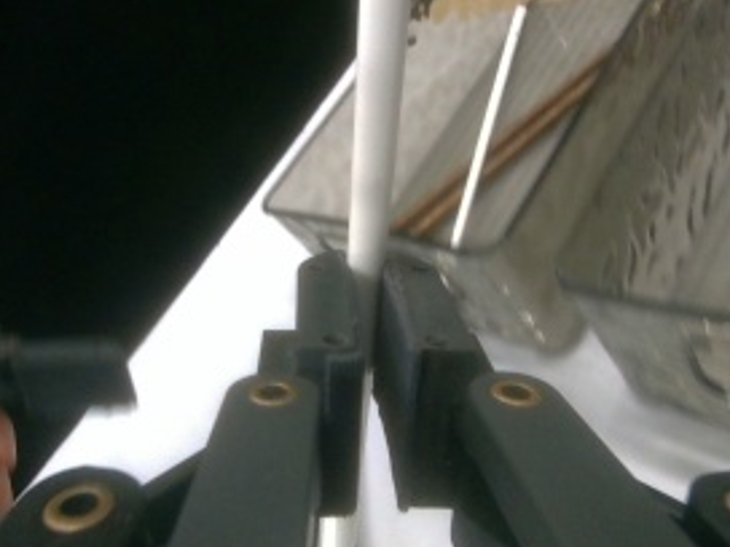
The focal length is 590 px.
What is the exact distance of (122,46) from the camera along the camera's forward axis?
932mm

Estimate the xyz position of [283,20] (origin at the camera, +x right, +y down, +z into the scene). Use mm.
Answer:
(-164, -505, 1136)

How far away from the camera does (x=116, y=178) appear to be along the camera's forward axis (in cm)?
96.8

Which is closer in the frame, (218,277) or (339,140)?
(339,140)

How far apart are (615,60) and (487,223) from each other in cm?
10.9

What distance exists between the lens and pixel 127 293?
101.6 centimetres

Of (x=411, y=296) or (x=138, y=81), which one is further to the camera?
(x=138, y=81)

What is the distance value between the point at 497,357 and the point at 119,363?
161mm

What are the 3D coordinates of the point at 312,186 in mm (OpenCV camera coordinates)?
(-30, -50, 330)

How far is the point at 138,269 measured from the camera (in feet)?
3.351

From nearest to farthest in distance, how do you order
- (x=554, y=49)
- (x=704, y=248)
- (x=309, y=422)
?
(x=309, y=422)
(x=704, y=248)
(x=554, y=49)

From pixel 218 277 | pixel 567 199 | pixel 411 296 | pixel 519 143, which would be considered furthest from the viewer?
pixel 218 277

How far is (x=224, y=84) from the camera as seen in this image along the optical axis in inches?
42.38

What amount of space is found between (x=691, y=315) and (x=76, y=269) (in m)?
0.980

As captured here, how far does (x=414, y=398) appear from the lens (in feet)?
0.257

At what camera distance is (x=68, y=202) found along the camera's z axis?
92.0cm

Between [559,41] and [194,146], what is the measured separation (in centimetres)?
81.8

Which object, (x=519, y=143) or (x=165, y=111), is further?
(x=165, y=111)

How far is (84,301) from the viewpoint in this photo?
96.9cm

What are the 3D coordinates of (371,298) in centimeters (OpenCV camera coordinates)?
(0.1, 0.4, 9.6)

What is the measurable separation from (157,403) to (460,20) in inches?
12.81

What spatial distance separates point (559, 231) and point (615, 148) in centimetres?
3.8

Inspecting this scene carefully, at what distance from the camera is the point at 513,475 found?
0.059 m
